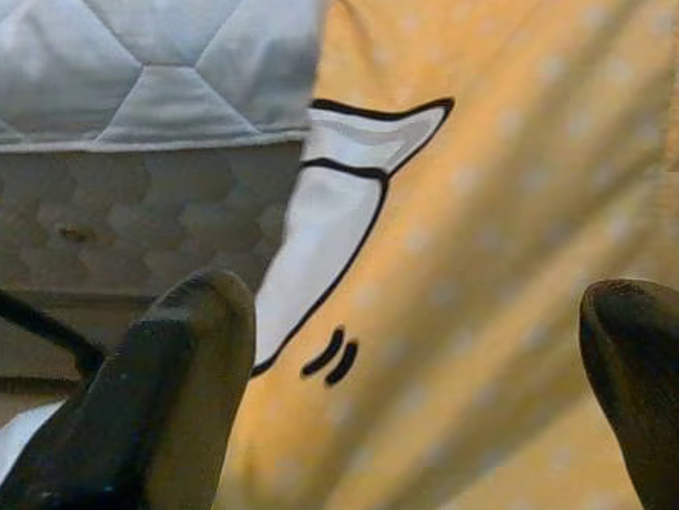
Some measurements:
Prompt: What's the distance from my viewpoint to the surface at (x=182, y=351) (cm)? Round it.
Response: roughly 7 centimetres

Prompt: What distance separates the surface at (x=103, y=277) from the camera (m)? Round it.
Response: roughly 0.62 metres

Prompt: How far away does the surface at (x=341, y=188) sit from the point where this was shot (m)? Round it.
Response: roughly 0.24 metres

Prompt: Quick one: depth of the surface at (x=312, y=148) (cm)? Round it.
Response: roughly 27 centimetres

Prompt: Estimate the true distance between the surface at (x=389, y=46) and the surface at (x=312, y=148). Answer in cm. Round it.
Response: roughly 6 centimetres

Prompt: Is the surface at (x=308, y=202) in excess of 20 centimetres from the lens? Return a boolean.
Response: true

